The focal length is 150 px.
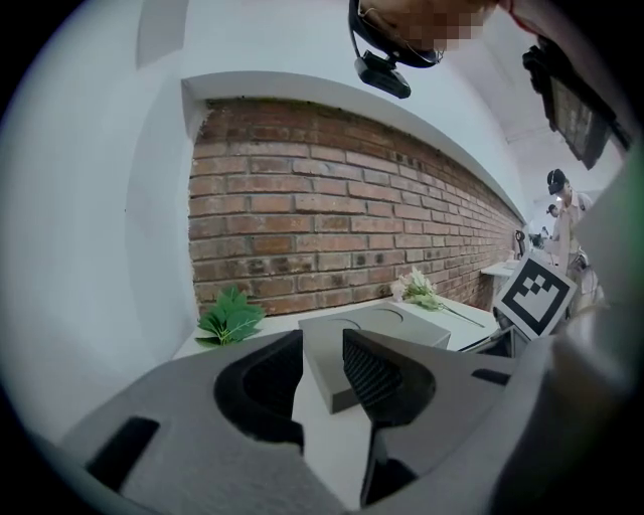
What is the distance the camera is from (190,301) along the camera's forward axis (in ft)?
1.06

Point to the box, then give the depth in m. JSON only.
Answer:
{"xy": [374, 327], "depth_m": 0.267}

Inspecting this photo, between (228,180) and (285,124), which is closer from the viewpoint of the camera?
(228,180)

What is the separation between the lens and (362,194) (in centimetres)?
48.4

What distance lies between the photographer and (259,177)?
0.38m

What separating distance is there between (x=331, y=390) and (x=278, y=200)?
429 mm

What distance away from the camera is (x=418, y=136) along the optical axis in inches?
19.50

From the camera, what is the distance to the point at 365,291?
20.03 inches

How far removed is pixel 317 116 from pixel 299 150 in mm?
168

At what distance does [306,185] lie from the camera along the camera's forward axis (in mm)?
425

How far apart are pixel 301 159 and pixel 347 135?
0.688 ft

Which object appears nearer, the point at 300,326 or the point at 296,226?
the point at 300,326

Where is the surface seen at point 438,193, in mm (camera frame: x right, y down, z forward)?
(578, -319, 620)

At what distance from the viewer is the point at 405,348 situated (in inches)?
2.60

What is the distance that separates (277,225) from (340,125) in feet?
1.42

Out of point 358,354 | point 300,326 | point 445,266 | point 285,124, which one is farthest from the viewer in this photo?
point 445,266

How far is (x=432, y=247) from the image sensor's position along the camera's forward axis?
0.61m

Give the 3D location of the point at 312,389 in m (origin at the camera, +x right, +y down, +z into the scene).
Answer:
(-0.015, 0.198, 0.184)
